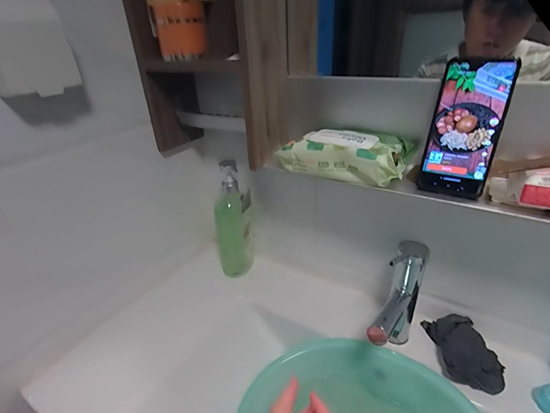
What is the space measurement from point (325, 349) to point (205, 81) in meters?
0.559

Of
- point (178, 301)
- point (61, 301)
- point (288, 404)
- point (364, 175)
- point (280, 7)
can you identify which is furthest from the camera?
point (178, 301)

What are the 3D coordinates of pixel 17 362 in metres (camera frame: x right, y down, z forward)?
(-0.431, 0.262, 0.522)

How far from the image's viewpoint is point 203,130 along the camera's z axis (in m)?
0.674

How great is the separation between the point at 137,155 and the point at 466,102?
1.845ft

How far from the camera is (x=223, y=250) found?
77.2 cm

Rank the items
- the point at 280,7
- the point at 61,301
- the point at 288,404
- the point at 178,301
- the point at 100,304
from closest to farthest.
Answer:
the point at 288,404
the point at 280,7
the point at 61,301
the point at 100,304
the point at 178,301

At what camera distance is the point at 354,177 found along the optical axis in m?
0.463

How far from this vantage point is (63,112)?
1.571 feet

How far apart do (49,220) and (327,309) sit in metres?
0.561

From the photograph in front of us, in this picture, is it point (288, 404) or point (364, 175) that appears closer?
point (288, 404)

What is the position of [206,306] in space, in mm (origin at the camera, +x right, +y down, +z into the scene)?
(-156, 226, 715)

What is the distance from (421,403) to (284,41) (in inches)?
24.95

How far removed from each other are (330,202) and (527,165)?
1.046 feet

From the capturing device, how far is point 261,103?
52.6 cm

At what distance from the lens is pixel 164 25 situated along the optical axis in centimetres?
54.7

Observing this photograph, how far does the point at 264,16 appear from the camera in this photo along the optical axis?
0.467 m

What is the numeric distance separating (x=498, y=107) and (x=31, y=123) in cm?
62.6

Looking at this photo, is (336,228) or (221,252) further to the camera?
(221,252)

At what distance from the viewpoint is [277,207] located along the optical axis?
0.721m

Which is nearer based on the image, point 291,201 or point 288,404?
point 288,404

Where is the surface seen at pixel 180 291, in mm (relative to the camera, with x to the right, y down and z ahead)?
(-217, 196, 726)

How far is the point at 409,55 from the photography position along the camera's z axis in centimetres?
150.4
